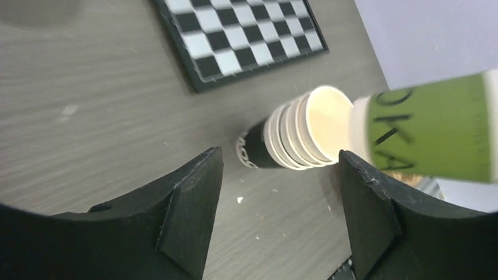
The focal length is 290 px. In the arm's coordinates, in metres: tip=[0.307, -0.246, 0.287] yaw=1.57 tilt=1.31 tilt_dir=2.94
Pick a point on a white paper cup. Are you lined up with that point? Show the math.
White paper cup: at (325, 109)
Spot straight below the gripper: (147, 198)
Error right in the image: about 0.132 m
Error up in the image: about 0.093 m
Image right, in the arm's axes = (cos(yaw), sin(yaw)) = (cos(1.57), sin(1.57)) = (0.001, 1.000)
Image up, in the arm's axes = (-sin(yaw), cos(yaw)) = (-1.000, 0.001)
Move = error right * image right + error up * image up = 0.132 * (0.001, 1.000) + 0.093 * (-1.000, 0.001) = (-0.093, 0.132) m
Target = tip + move = (0.307, -0.246) + (-0.093, 0.132) = (0.214, -0.114) m
Distance to move = sqrt((-0.093)^2 + 0.132^2) = 0.161 m
Lined up (within 0.02 m)? 0.161 >= 0.02, so no
